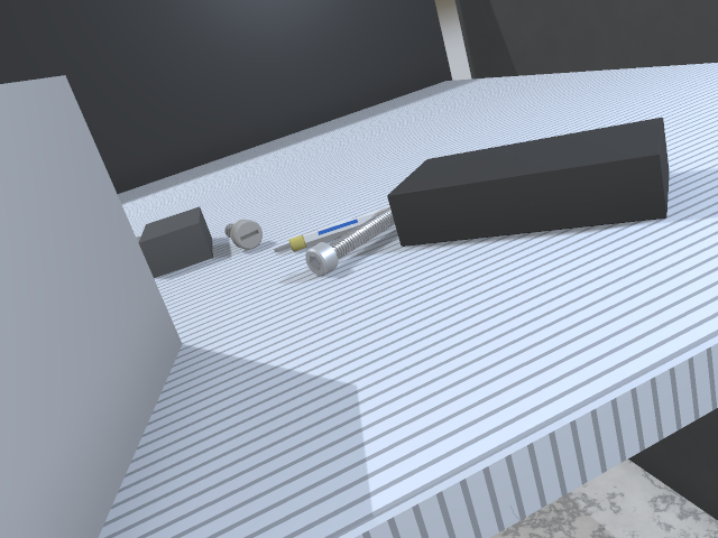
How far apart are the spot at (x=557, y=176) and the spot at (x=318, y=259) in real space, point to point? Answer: About 6 inches
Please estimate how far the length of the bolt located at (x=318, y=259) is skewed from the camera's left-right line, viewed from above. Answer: About 47°
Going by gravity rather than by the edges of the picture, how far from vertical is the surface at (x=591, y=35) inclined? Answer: About 0°
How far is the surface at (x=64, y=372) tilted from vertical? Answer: About 0°
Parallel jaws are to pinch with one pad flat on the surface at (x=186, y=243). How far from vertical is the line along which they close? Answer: About 90°
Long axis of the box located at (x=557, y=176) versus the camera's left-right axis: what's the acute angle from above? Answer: About 25°
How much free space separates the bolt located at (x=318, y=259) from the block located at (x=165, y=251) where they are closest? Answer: About 5 inches
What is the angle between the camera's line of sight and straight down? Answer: About 70°
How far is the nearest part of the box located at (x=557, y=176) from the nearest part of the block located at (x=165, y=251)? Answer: About 7 inches
